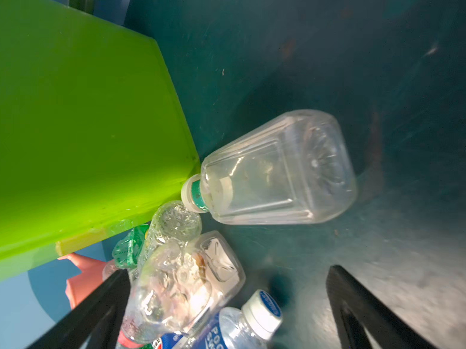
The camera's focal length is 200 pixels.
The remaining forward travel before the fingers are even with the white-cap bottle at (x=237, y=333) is 1.2 inches.
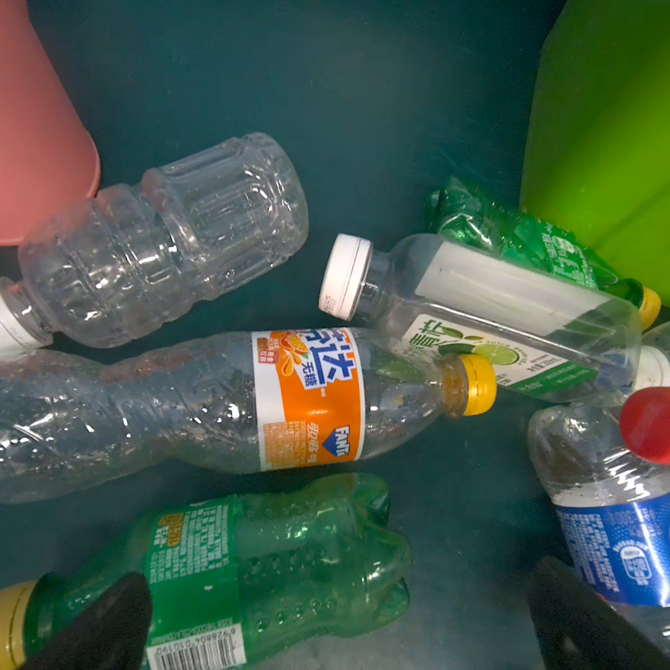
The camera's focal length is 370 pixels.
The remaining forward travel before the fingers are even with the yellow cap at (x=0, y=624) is 0.8 inches.
